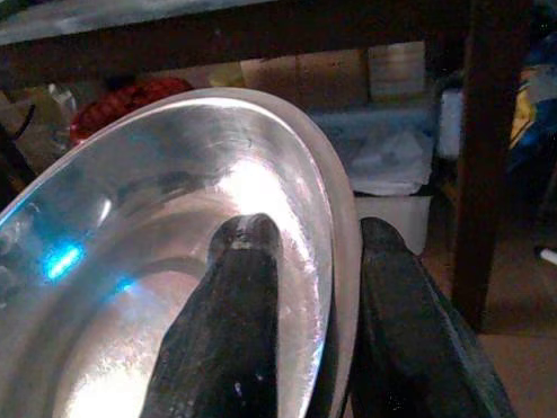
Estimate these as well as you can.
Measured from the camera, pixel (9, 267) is 6.9 in away.
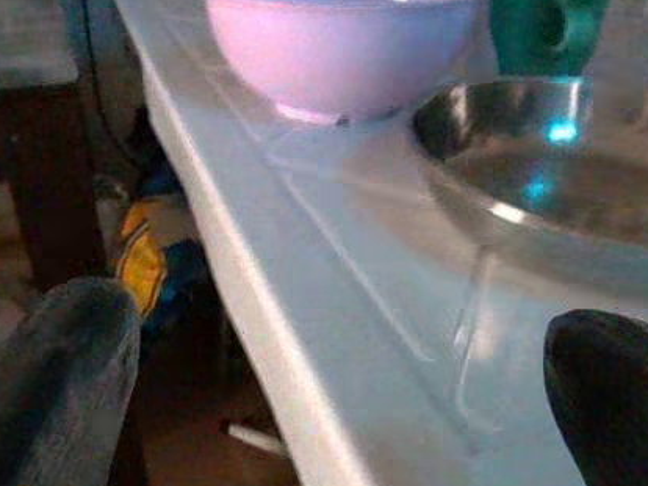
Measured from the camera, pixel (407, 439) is 5.7 in away.
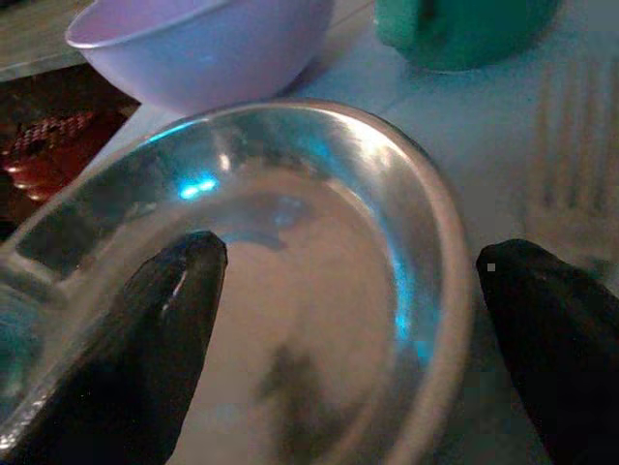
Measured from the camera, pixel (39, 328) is 5.6 in away.
